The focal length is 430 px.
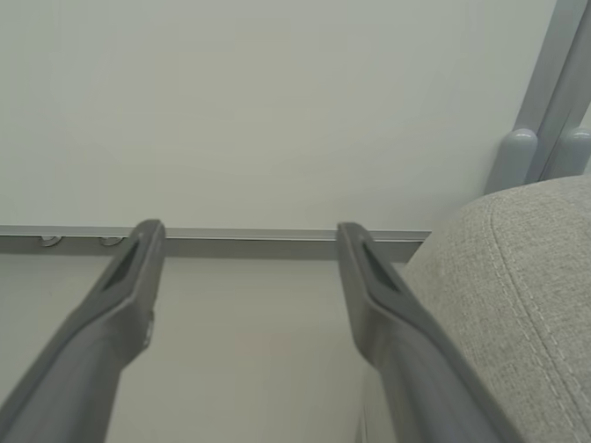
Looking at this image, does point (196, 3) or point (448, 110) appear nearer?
point (196, 3)

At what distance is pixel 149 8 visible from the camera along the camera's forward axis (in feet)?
1.350

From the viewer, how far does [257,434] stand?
0.472m

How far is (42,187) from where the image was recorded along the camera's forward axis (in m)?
0.549

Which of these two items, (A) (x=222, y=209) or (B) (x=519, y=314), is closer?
(B) (x=519, y=314)

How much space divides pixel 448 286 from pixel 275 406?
315mm

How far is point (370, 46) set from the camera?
449mm

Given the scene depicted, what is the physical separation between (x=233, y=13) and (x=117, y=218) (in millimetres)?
327

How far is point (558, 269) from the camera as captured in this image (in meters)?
0.216

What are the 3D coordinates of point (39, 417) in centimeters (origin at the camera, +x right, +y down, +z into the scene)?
(-3.7, 2.9, 5.9)

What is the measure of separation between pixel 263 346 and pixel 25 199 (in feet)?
1.268

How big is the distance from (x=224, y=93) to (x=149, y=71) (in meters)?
0.087

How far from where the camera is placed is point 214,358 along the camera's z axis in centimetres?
53.6

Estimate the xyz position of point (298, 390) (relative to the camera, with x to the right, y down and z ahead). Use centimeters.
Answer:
(0.3, 19.4, 51.1)

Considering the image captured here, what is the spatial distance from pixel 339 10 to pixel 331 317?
1.227 ft

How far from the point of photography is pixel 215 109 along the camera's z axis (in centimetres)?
48.6

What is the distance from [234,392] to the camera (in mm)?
504

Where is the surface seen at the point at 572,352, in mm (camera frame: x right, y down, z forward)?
(109, 52, 187)

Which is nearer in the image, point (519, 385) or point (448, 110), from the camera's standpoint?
point (519, 385)

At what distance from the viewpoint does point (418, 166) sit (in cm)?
54.6

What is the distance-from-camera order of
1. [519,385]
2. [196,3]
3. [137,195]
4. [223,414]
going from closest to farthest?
[519,385] < [196,3] < [223,414] < [137,195]

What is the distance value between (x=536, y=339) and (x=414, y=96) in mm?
346

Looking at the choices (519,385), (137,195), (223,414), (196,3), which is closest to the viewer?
(519,385)
